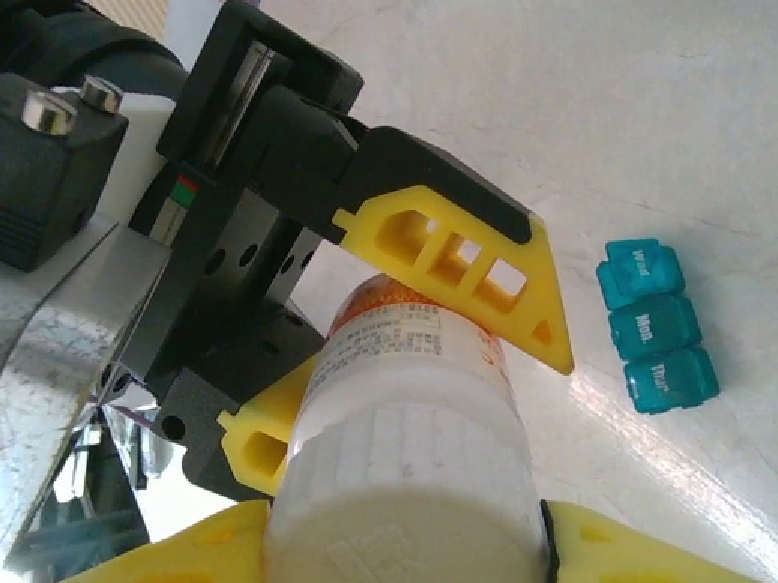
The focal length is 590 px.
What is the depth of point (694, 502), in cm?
31.8
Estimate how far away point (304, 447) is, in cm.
8.5
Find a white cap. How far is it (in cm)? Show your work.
Location: (407, 540)
Edges: (265, 540), (544, 540)
Apparent size = 544 − 265 = 279 px
True size ≈ 3.6 cm
Distance = focal length × true size / apparent size = 590 × 3.6 / 279 = 7.6 cm
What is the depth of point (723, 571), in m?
0.071
